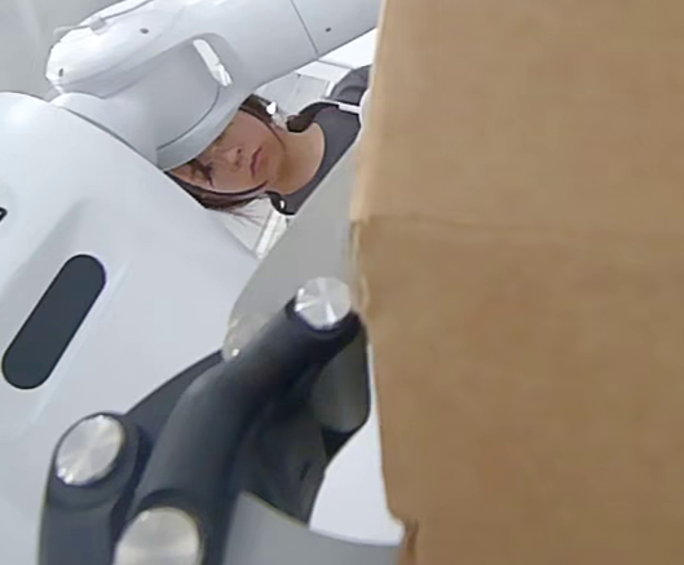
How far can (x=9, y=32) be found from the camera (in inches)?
183.79

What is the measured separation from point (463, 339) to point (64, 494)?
0.049 meters

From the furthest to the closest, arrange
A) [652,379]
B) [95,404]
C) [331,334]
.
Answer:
[95,404] > [331,334] > [652,379]

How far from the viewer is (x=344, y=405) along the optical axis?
8.7 centimetres

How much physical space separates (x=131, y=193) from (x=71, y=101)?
0.495 ft

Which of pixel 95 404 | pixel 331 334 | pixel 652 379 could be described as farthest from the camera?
pixel 95 404

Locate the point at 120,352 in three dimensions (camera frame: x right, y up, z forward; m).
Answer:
(-0.114, -0.034, 0.346)

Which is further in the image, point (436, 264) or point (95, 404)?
point (95, 404)

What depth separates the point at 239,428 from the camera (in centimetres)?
7.6

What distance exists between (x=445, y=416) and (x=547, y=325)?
12 mm

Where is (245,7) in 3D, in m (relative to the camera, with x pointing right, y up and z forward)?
(-0.084, 0.219, 0.474)

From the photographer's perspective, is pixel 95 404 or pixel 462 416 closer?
pixel 462 416

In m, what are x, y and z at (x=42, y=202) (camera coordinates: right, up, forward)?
(-0.156, 0.042, 0.335)

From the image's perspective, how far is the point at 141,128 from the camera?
491mm

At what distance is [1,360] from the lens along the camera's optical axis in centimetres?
31.5

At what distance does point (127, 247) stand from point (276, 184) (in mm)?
625

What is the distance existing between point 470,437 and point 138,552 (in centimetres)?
3.2

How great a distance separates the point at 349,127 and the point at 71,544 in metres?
0.902

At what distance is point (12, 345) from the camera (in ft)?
1.044

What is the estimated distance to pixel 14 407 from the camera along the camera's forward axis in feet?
1.033

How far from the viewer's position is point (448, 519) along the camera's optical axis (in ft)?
0.192

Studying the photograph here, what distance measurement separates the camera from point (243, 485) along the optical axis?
7.3 cm

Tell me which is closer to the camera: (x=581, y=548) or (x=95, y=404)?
(x=581, y=548)
